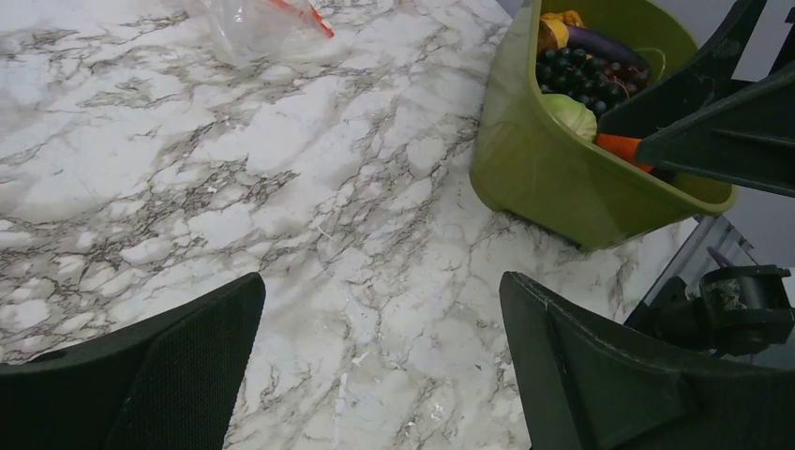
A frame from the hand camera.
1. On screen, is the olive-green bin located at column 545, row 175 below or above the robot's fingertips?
In the photo, the olive-green bin located at column 545, row 175 is above the robot's fingertips.
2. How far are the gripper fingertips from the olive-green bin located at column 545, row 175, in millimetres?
Around 339 millimetres, I'd say.
